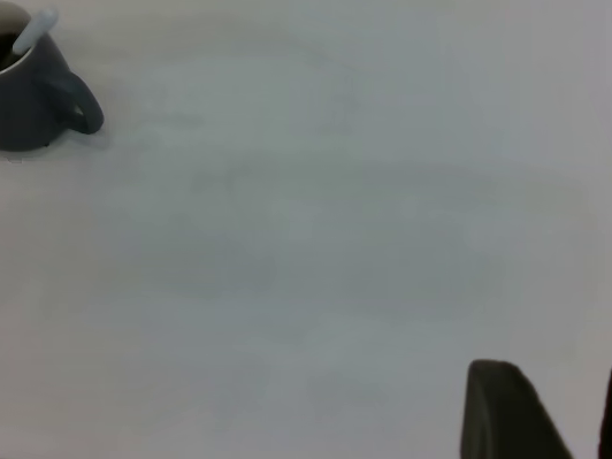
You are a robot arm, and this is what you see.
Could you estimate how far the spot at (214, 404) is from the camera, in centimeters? 47.3 cm.
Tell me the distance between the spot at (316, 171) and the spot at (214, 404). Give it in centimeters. 20.2 cm
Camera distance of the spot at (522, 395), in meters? Somewhere near 0.110 m.
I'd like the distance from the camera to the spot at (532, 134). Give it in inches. Looks like 23.2 in.
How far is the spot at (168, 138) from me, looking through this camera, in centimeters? About 57.9 cm.
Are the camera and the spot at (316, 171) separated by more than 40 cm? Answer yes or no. yes
